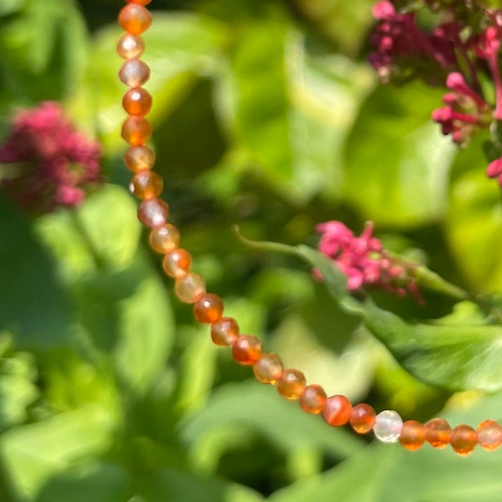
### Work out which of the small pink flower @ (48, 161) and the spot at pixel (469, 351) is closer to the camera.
The spot at pixel (469, 351)

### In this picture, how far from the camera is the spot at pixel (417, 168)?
About 61.4 centimetres

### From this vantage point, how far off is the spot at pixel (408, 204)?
About 61.5 centimetres

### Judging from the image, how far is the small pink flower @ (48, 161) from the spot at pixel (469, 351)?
About 20.5 centimetres

